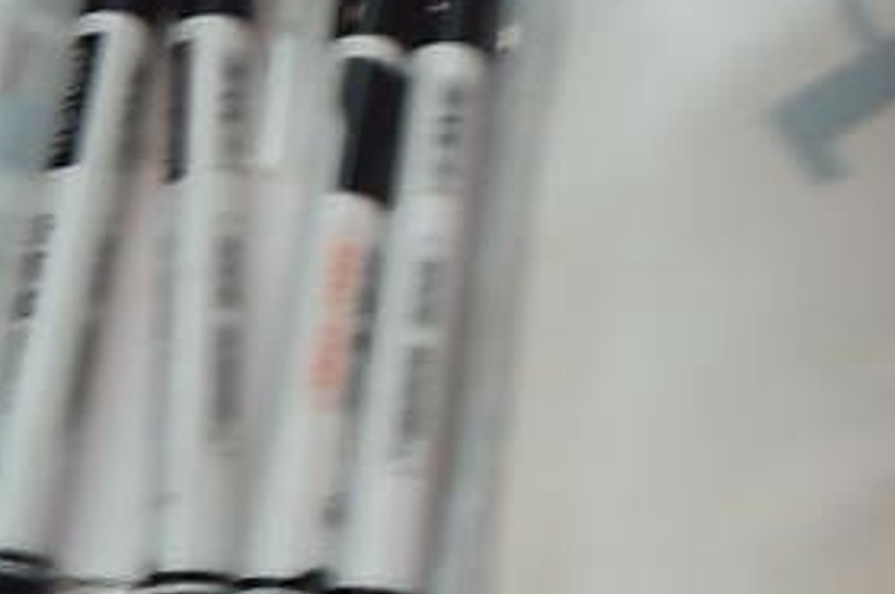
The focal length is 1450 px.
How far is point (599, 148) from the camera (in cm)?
27.8
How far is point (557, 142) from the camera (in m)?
0.28
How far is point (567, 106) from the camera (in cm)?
28.1
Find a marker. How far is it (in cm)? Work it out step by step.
Pixel: (75, 234)
Opposite edges: (24, 234), (114, 252)
Apparent span = √((114 − 24)² + (252 − 234)²) = 92 px
Real span ≈ 1.7 cm
Depth = focal length × real span ÷ apparent span = 1450 × 1.7 ÷ 92 = 26.8 cm
